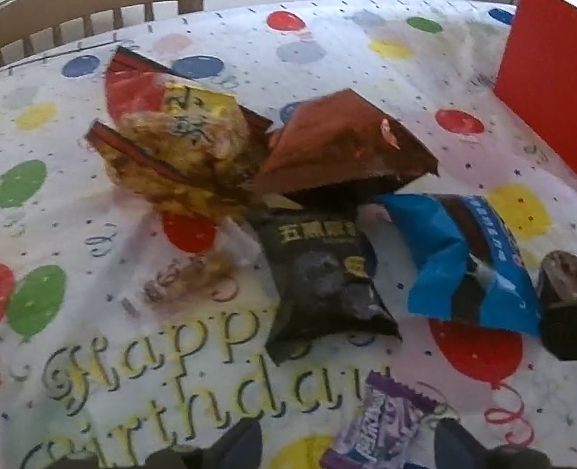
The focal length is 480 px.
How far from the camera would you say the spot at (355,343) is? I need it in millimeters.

around 191 mm

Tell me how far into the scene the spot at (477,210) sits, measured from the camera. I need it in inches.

around 8.0 in

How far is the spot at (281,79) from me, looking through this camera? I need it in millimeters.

around 367 mm

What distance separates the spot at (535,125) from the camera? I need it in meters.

around 0.323 m

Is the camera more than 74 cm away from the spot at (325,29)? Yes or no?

no

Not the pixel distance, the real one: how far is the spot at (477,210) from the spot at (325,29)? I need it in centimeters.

around 32.5 cm

